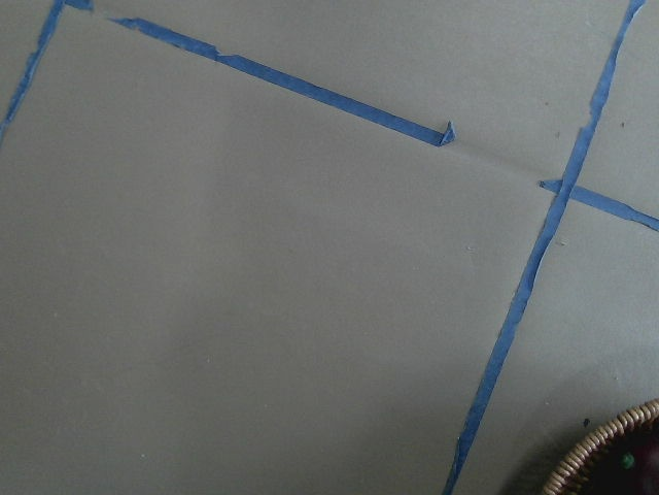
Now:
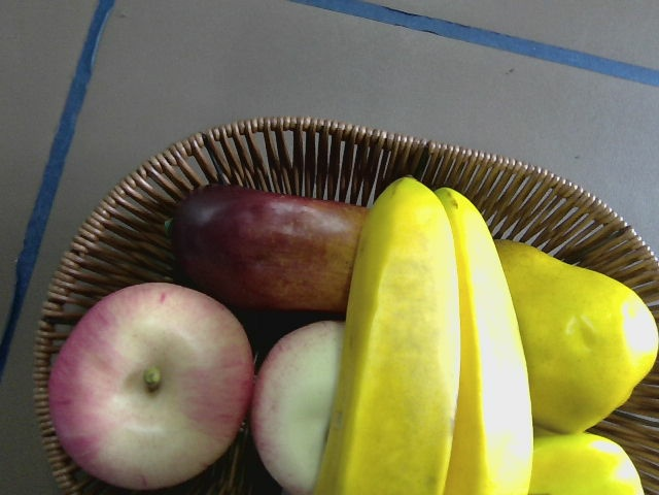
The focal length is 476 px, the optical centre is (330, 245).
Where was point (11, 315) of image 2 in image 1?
[448, 479]
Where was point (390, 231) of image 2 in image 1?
out of view
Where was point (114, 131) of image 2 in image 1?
[544, 343]
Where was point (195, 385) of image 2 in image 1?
out of view
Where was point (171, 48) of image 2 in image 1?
[598, 279]
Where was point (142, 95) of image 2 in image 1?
[570, 315]
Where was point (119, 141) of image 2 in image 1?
[548, 352]
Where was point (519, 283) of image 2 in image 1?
out of view
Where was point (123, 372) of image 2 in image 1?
out of view
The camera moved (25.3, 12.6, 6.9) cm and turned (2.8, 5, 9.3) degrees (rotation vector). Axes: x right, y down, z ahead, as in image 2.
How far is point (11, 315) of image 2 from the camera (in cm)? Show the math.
Match in image 1: (448, 479)
Lens distortion: small
With the camera's turn undone = (448, 479) rotated by (-2.8, -5, -9.3) degrees = (445, 484)
Parallax in x = 445 - 11 = 434 px
Pixels from centre = 445 - 330 = 115 px
Depth = (focal length * move right - pixels from centre * move ahead) / parallax = (476 * 25.3 - 115 * 6.9) / 434 = (12042.8 - 793.5) / 434 = 11249.3 / 434 = 25.9 cm
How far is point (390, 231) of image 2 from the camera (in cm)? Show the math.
Match in image 1: out of view, so can't triangulate
Estimated depth ≈ 18.1 cm
